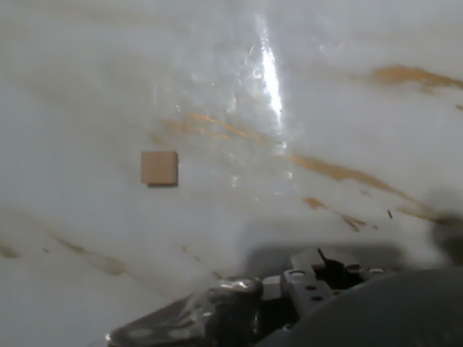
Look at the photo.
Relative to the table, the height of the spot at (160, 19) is 0 centimetres.
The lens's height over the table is 32 centimetres.
